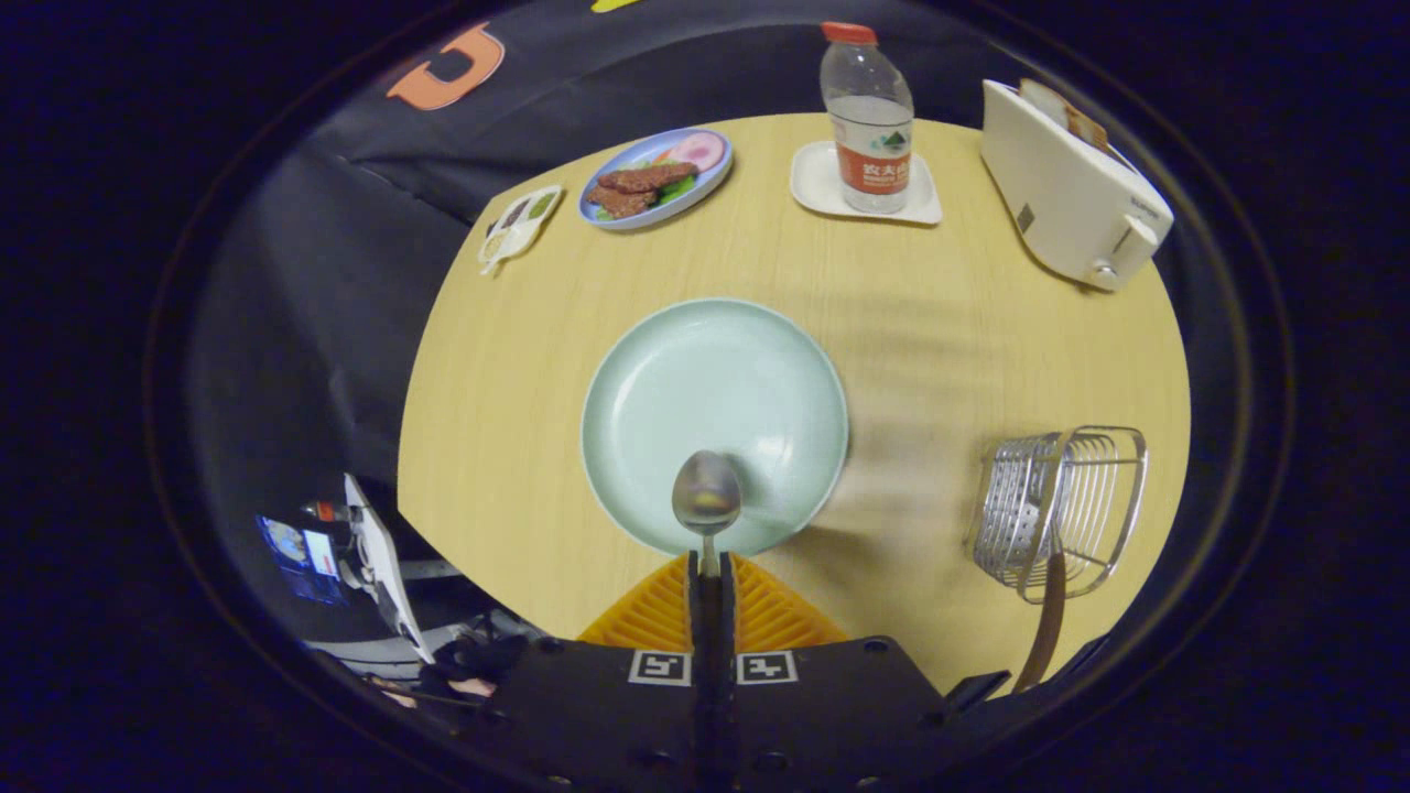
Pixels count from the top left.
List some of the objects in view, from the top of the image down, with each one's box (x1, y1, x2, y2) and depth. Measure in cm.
- blue oval plate: [578, 128, 733, 230], 36.5 cm
- white square plate: [790, 141, 943, 226], 28.5 cm
- brown grilled meat: [598, 163, 698, 194], 31.8 cm
- brown grilled meat: [586, 186, 658, 219], 33.2 cm
- light green plate: [581, 298, 848, 555], 27.0 cm

